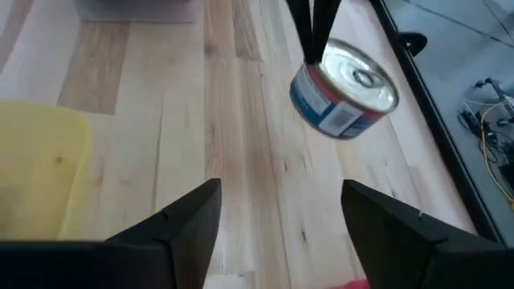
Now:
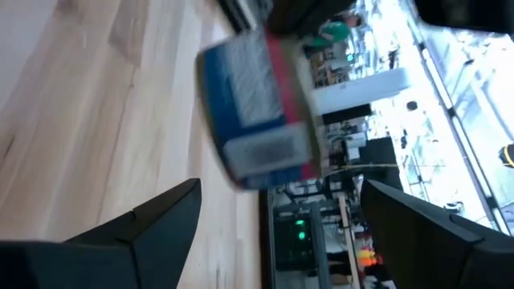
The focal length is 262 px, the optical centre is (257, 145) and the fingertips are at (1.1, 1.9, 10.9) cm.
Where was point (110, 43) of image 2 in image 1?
[237, 56]
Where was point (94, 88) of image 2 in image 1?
[239, 87]
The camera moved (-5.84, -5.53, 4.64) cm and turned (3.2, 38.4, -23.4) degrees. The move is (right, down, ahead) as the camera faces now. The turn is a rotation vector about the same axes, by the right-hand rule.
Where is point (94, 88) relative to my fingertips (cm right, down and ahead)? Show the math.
In image 1: (239, 87)
Lens distortion: small
With the camera's turn undone = (239, 87) rotated by (-3.2, -38.4, 23.4) degrees = (62, 42)
Shift in y = 42 - 88 = -46 px
Pixels from centre = 42 - 145 = -103 px
Depth = (focal length * move down - pixels from centre * move ahead) / shift = (262 * (-5.53) - (-103) * 4.64) / (-46) = (-1448.86 - (-477.92)) / (-46) = -970.94 / (-46) = 21.1 cm
Right of the camera ≈ -13.3 cm
Down from the camera ≈ -4.7 cm
Offset = (right, down, depth) - fingertips = (-13.3, -4.7, 21.1) - (1.1, 1.9, 10.9) = (-14.4, -6.6, 10.2) cm
If I closed now, would that point be between the fingertips? no
